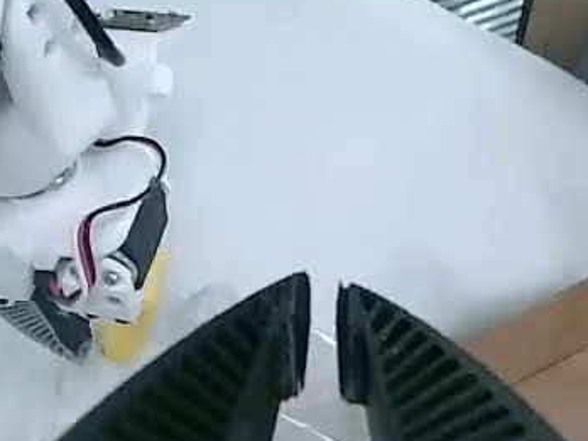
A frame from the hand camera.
Query: Distance from the spot at pixel (181, 355) to the box wall @ (566, 342)? Reply in plain English.
Result: Roughly 25.1cm.
Query: Along the optical axis, what's the offset from the spot at pixel (181, 355) to the box wall @ (566, 342)? Reply in plain English.
Result: Roughly 21.1cm farther from the camera.
Query: Is the spot at pixel (21, 315) less than 50cm out from the lens?
Result: yes
Query: Nearer to camera: the spot at pixel (509, 120), or the spot at pixel (7, 110)? Reply in plain English.
Result: The spot at pixel (7, 110) is closest.
Query: Given the spot at pixel (63, 381) and the spot at pixel (431, 141), return the one farther from the camera. Reply in plain English.
Result: The farther one is the spot at pixel (431, 141).
Query: So how far away from us is the spot at pixel (500, 217) in this picture? Reply in plain English.
Result: Estimated at 40.2cm.
